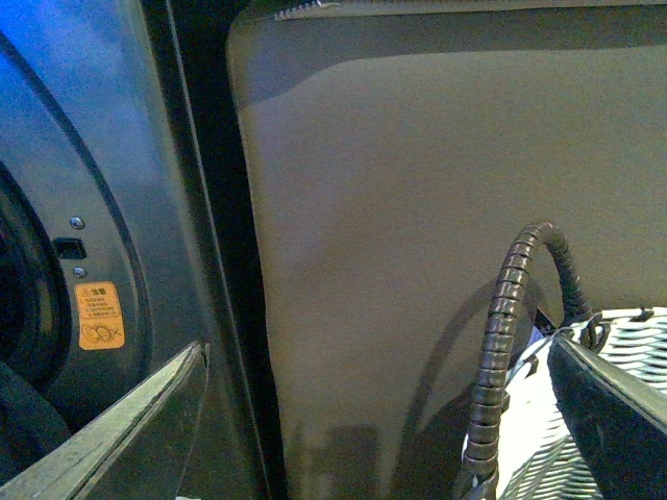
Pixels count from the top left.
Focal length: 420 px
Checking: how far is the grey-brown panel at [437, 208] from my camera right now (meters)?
0.253 m
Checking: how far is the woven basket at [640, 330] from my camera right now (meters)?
0.260 m
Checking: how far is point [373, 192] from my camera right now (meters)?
0.251 m
